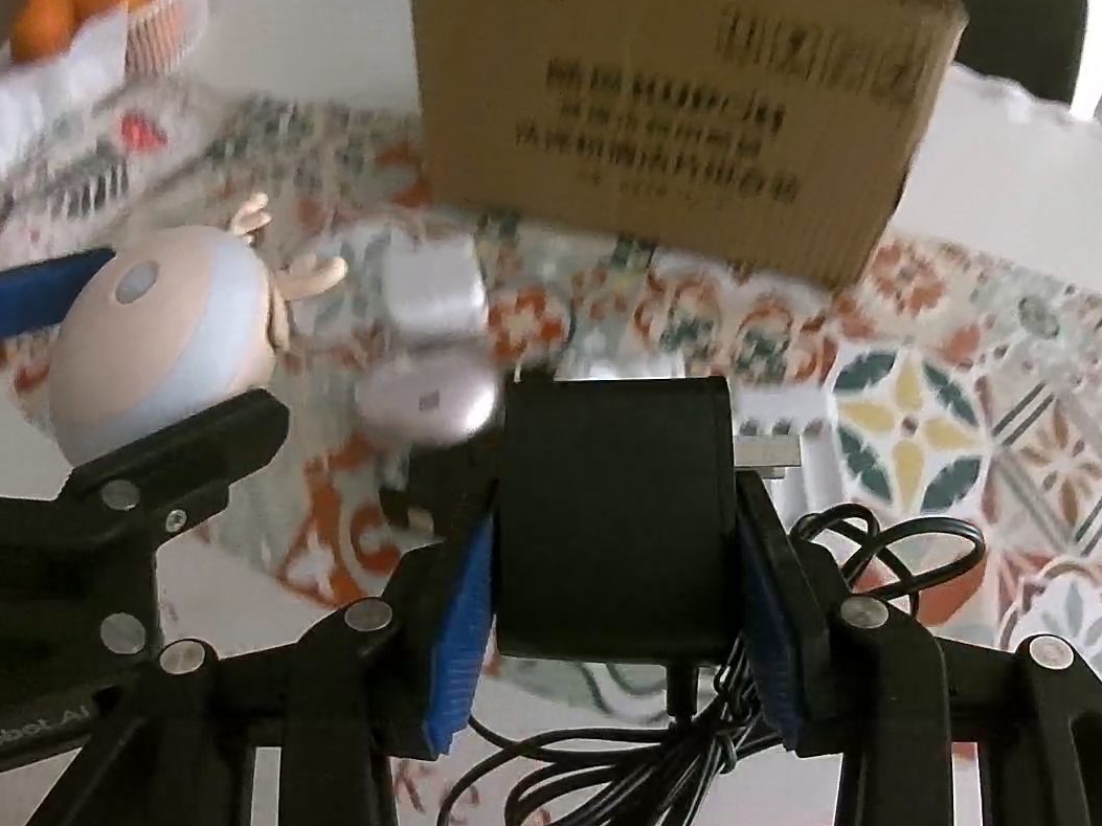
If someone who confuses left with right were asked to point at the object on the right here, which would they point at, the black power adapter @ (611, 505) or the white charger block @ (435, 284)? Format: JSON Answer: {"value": "the white charger block"}
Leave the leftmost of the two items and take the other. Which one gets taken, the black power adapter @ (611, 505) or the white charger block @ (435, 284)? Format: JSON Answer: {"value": "the black power adapter"}
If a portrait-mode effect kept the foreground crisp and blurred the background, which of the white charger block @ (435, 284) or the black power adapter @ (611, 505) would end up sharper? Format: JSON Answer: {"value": "the black power adapter"}
